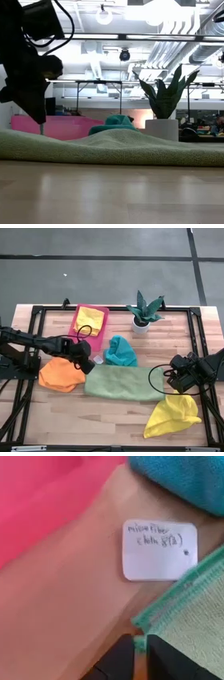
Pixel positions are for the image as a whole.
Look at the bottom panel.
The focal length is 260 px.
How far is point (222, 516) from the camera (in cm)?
17.3
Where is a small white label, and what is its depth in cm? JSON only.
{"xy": [160, 550], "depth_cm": 16.6}
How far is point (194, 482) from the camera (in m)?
0.148
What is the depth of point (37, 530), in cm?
15.2
